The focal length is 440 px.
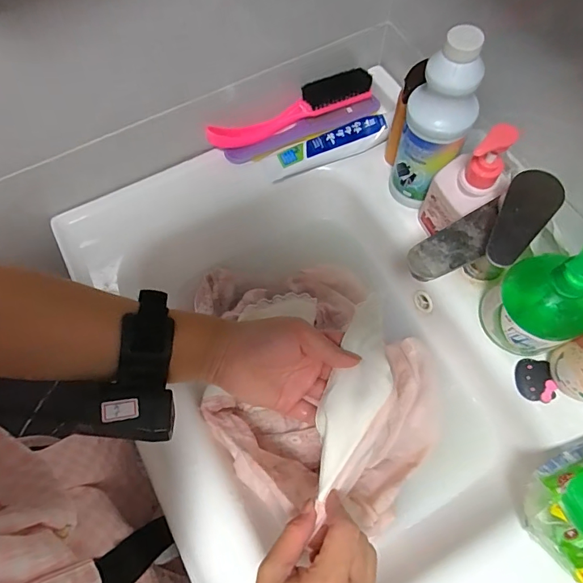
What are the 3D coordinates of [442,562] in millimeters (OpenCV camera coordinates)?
(137, 245, 392)

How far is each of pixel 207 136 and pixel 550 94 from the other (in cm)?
37.1

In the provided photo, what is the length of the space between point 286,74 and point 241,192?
150 millimetres

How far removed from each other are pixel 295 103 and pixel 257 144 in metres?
0.07

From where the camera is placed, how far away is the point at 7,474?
0.967ft

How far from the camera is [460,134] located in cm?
41.1

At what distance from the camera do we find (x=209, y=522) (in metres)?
0.41

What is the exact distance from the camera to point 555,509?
0.38 metres

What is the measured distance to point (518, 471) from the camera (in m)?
0.43

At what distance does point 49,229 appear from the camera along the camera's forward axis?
52.8 cm

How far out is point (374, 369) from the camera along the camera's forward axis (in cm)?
34.2

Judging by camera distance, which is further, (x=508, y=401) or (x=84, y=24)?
(x=508, y=401)

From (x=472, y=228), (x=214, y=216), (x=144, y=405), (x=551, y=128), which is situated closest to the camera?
(x=144, y=405)

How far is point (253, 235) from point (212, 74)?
0.19m

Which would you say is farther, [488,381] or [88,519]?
[488,381]

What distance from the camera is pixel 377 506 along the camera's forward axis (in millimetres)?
401

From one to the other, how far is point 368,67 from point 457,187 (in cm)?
25.3

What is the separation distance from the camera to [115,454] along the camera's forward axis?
1.434 ft

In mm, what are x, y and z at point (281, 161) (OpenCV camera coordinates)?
(-13, -160, 535)

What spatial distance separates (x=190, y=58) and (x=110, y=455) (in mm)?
411

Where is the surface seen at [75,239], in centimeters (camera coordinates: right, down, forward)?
(-26.1, -6.3, 52.7)

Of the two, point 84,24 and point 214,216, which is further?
point 214,216

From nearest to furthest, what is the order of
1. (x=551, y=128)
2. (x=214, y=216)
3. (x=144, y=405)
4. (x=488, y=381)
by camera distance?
1. (x=144, y=405)
2. (x=551, y=128)
3. (x=488, y=381)
4. (x=214, y=216)
